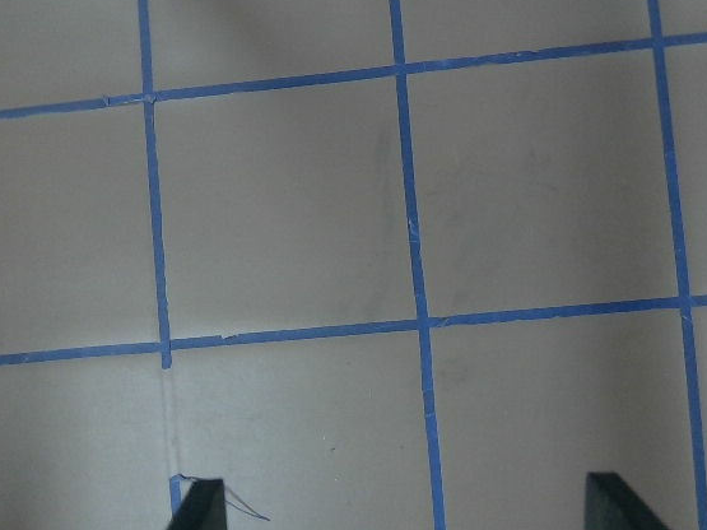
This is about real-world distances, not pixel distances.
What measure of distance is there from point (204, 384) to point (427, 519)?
0.802 ft

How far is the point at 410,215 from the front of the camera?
55.7cm

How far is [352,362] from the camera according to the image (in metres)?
0.56

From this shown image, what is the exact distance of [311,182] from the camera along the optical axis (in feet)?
1.85

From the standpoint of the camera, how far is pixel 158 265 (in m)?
0.57

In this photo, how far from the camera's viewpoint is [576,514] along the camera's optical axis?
537 mm

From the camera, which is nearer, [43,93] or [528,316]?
[528,316]

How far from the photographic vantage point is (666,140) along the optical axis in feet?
1.78

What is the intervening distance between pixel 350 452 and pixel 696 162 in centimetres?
41.6

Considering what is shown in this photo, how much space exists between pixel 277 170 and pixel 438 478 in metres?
0.33

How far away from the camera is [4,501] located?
572 millimetres

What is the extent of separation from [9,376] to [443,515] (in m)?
0.44

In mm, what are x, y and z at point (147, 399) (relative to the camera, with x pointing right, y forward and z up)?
(-197, 566, -129)

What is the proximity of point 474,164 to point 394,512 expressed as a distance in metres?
0.33

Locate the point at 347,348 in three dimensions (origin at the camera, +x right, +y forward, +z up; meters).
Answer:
(-0.006, 0.556, -0.079)

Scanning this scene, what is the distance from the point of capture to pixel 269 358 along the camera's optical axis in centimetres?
56.0

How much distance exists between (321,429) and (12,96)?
44.4cm

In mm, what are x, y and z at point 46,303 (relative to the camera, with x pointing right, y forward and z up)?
(-298, 576, -38)

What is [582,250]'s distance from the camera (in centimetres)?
54.5

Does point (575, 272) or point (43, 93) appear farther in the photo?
point (43, 93)
